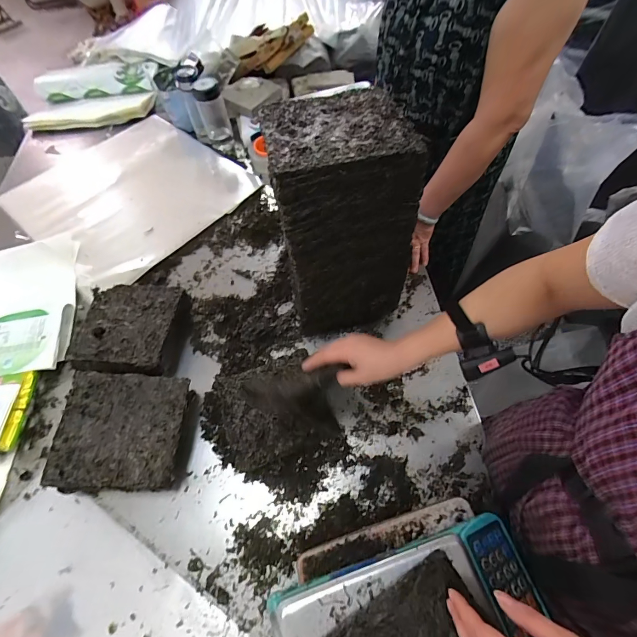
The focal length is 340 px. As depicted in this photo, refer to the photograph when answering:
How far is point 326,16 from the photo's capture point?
1.256m

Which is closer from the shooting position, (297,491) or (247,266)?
(297,491)

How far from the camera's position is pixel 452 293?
1.171 metres

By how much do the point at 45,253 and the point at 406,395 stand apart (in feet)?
2.907

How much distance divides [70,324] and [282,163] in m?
0.663

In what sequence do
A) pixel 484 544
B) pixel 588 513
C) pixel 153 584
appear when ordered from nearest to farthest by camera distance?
1. pixel 588 513
2. pixel 484 544
3. pixel 153 584

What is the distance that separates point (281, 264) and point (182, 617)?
26.73 inches

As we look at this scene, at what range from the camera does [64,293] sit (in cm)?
81.4

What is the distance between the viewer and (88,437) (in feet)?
1.932

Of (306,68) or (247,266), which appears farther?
(306,68)

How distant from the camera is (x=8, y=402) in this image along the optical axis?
663mm

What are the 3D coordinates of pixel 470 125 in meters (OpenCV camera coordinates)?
(0.280, -0.354, 0.633)

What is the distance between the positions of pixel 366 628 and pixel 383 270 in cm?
48.6

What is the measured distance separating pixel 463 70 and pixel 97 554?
1035 mm

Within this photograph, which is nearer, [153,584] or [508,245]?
[153,584]

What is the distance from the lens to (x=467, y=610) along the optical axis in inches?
12.82

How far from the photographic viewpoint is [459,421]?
2.130ft

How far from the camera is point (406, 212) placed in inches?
20.45

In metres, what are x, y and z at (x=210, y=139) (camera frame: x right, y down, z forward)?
(-0.343, -0.568, 1.097)

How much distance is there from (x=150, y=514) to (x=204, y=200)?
0.752 meters

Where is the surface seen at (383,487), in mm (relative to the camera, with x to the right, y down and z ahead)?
(112, 293, 597)

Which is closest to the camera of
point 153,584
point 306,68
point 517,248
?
point 153,584

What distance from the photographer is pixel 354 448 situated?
2.072 feet
